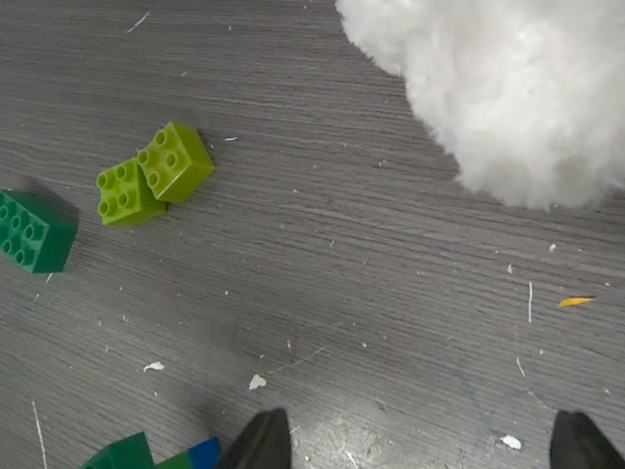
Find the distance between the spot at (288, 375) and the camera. 27.5 centimetres
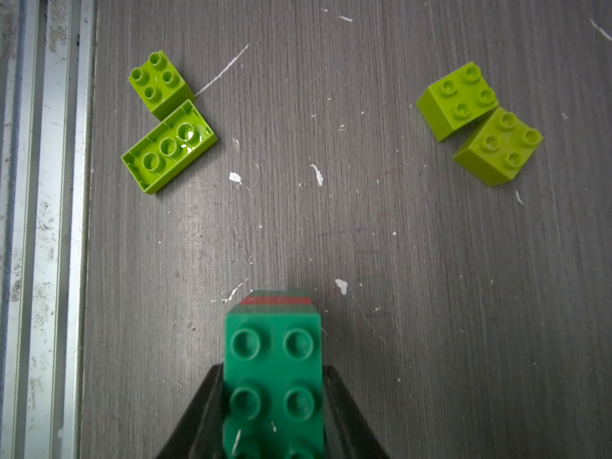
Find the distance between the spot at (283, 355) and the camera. 7.8 centimetres
